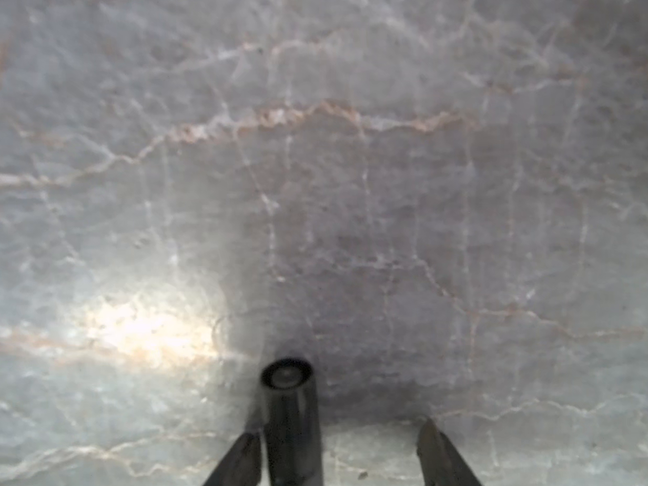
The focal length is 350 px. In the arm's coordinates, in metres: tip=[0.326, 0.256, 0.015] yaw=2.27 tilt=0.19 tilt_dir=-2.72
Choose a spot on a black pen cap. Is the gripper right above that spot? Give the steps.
Black pen cap: pixel (290, 438)
Going straight down, the gripper lands at: (337, 444)
Offset right in the image ≈ -0.012 m
Offset up in the image ≈ 0.009 m
Image right, in the arm's axes = (cos(yaw), sin(yaw)) = (cos(2.27), sin(2.27)) = (-0.644, 0.765)
Image up, in the arm's axes = (-sin(yaw), cos(yaw)) = (-0.765, -0.644)
Move = offset right × image right + offset up × image up = -0.012 × (-0.644, 0.765) + 0.009 × (-0.765, -0.644) = (0.001, -0.015) m
New position = tip + move = (0.326, 0.256) + (0.001, -0.015) = (0.327, 0.241) m
Distance to move = √(0.001² + (-0.015)²) = 0.015 m
Lined up (within 0.02 m)? 0.015 < 0.02, so yes
